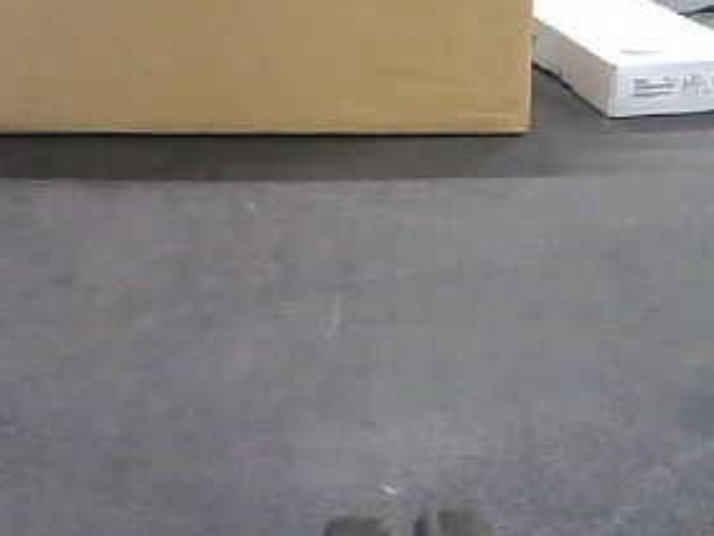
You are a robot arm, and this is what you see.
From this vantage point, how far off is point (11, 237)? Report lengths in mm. 780
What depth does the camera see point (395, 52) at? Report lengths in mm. 970
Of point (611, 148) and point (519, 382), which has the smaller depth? point (519, 382)
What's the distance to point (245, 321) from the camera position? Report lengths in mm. 648
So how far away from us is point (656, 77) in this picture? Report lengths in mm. 1036
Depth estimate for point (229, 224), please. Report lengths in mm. 800
